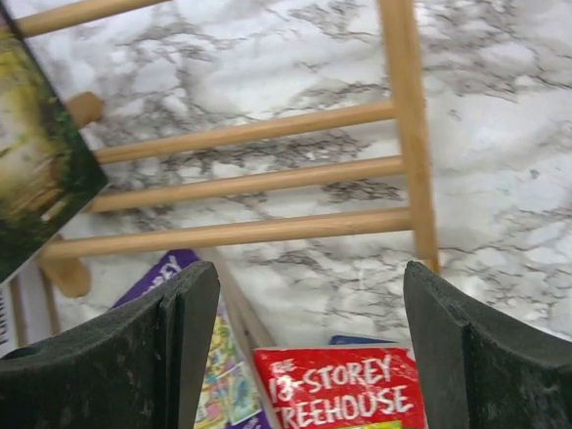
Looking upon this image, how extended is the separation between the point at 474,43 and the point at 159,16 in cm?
33.2

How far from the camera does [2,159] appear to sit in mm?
331

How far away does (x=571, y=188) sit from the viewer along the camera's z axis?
11.91 inches

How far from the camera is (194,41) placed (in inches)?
17.90

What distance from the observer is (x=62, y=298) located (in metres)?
0.455

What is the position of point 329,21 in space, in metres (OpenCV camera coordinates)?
(0.042, -0.185, 0.402)

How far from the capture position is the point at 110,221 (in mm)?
450

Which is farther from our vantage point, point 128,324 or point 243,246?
point 243,246

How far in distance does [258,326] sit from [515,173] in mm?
245

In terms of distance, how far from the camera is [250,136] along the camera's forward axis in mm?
366

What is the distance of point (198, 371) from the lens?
129 millimetres

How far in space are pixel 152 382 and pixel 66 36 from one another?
54.3 centimetres

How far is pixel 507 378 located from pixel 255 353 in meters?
0.285

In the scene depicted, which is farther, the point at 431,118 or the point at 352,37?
the point at 352,37

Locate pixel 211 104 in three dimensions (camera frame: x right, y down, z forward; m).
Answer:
(-0.073, -0.110, 0.432)

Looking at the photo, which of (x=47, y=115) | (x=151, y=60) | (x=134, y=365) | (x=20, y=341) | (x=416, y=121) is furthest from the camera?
(x=151, y=60)

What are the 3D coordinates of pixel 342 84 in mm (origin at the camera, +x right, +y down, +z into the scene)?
(52, -119, 385)

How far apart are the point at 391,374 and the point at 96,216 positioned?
0.338 m

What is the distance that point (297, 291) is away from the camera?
366mm

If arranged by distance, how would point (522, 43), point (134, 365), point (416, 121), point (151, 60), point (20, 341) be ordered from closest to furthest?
point (134, 365) < point (416, 121) < point (522, 43) < point (20, 341) < point (151, 60)

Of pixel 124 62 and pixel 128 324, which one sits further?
pixel 124 62

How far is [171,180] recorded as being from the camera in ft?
1.418

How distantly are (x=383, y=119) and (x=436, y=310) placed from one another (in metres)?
0.255
